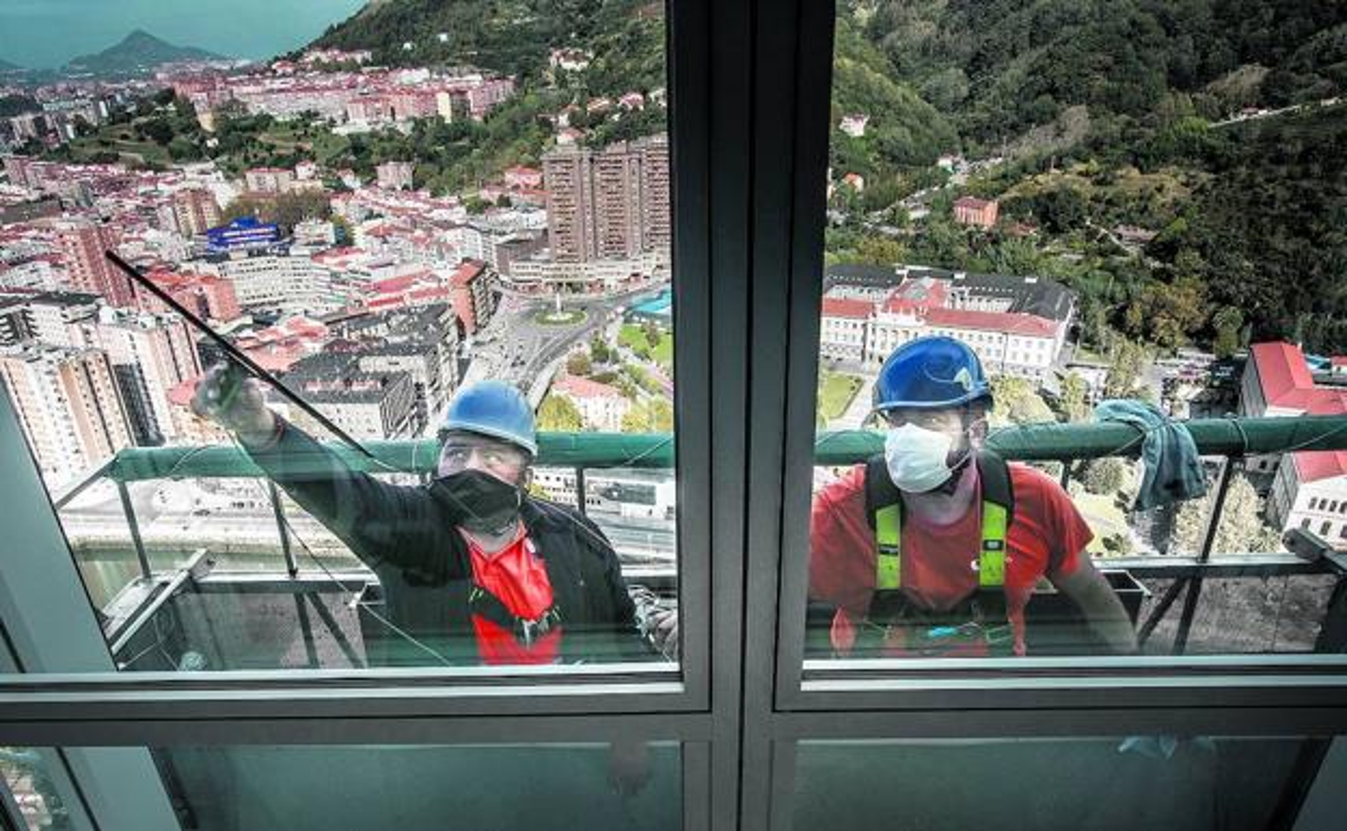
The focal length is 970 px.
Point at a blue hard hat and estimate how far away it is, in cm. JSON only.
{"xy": [931, 376], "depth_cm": 197.6}
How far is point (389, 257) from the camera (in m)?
1.849
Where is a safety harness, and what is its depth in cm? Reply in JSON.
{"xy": [890, 566], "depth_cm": 223.4}
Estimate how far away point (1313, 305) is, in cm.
187.1
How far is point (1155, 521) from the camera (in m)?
2.231
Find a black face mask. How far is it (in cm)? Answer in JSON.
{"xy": [478, 499], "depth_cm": 223.2}
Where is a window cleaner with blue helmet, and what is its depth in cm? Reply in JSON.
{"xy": [452, 534], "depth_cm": 226.4}
